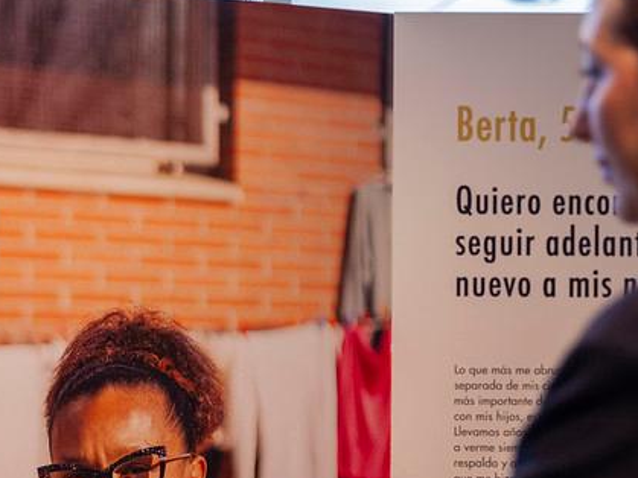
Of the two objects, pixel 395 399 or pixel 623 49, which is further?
pixel 395 399

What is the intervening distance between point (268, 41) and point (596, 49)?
1.92 meters

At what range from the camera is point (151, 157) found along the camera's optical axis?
2874 mm

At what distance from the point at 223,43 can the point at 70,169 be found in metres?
0.40

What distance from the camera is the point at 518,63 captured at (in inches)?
121

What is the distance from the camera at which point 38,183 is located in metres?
2.82

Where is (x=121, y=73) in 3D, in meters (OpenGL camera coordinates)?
(-0.39, 0.32, -2.86)

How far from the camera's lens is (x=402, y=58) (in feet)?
9.97

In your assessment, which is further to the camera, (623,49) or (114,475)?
(114,475)

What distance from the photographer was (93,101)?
2.84 m

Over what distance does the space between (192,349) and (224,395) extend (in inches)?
4.4

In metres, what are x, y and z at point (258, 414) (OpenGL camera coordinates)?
(-0.12, -0.36, -2.92)

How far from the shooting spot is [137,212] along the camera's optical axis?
287cm

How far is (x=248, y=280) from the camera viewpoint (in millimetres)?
2922

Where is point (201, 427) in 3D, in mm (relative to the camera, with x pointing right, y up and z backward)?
(-232, -372, -2868)

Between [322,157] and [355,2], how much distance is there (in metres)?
3.66

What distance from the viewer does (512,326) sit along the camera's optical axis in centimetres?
304

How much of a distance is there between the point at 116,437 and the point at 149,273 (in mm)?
329

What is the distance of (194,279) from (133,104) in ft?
1.19

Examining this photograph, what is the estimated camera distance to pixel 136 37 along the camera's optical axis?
113 inches
